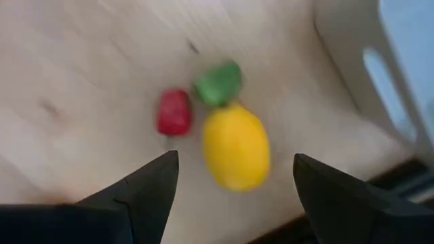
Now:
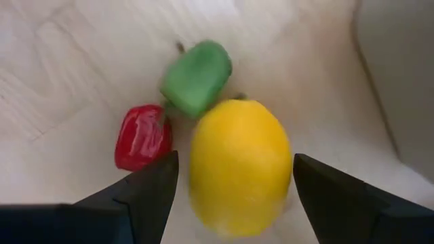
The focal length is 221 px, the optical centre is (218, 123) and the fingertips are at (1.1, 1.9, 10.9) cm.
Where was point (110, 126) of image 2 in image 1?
[147, 100]
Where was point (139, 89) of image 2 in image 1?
[165, 75]
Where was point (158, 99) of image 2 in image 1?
[183, 84]
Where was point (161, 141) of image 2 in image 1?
[187, 115]
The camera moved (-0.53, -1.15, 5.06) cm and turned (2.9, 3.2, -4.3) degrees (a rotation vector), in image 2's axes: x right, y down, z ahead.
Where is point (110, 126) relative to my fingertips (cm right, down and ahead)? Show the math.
Same point in image 1: (147, 100)
Lens distortion: small
Without the rotation = (147, 100) rotated by (-2.9, -3.2, 4.3) degrees = (135, 105)
Shift in x = 135 - 110 = 25 px
Pixels from centre = 135 - 218 = -83 px
Depth = (focal length · move right - pixels from centre · move ahead) / shift = (221 · (-0.53) - (-83) · 5.06) / 25 = (-117.13 - (-419.98)) / 25 = 302.85 / 25 = 12.1 cm
Right of the camera = (x - centre x) · depth / focal length = (110 - 218) · 12.1 / 221 = -5.9 cm
Down from the camera = (y - centre y) · depth / focal length = (126 - 123) · 12.1 / 221 = 0.2 cm
From the fingertips = (right, down, depth) - fingertips = (-5.9, 0.2, 12.1) - (1.1, 1.9, 10.9) = (-7.0, -1.7, 1.2) cm
Would closing now pinch that exact spot? no
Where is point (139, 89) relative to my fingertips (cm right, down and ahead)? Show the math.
Same point in image 1: (165, 75)
Lens distortion: small
Without the rotation = (165, 75) rotated by (-2.9, -3.2, 4.3) degrees = (156, 82)
Shift in x = 156 - 139 = 17 px
Pixels from centre = 156 - 218 = -62 px
Depth = (focal length · move right - pixels from centre · move ahead) / shift = (221 · (-0.53) - (-62) · 5.06) / 17 = (-117.13 - (-313.72)) / 17 = 196.59 / 17 = 11.6 cm
Right of the camera = (x - centre x) · depth / focal length = (139 - 218) · 11.6 / 221 = -4.1 cm
Down from the camera = (y - centre y) · depth / focal length = (89 - 123) · 11.6 / 221 = -1.8 cm
From the fingertips = (right, down, depth) - fingertips = (-4.1, -1.8, 11.6) - (1.1, 1.9, 10.9) = (-5.2, -3.7, 0.7) cm
Would closing now pinch that exact spot? no
